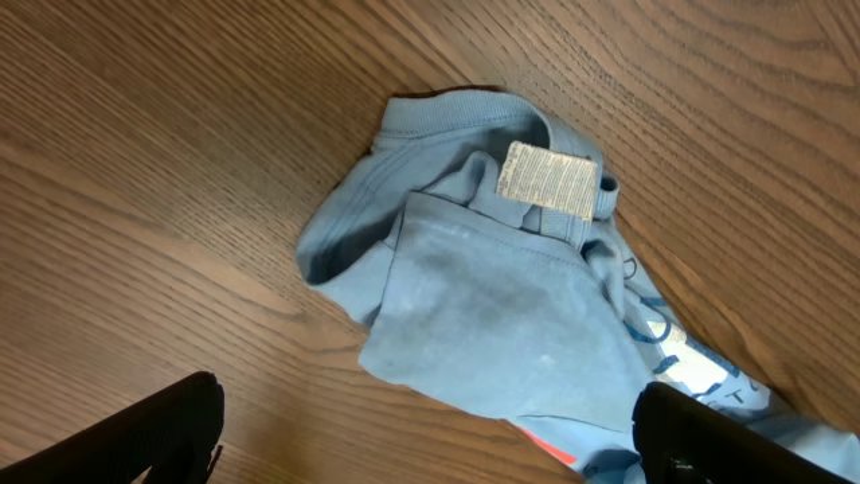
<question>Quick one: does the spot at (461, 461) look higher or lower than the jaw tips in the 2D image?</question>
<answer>lower</answer>
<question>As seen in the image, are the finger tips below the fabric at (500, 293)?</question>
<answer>yes</answer>
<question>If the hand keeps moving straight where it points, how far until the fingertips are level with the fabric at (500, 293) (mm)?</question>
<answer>about 118 millimetres</answer>
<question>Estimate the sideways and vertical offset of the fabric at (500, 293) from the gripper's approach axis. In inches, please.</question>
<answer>1.4 inches right, 1.9 inches down</answer>
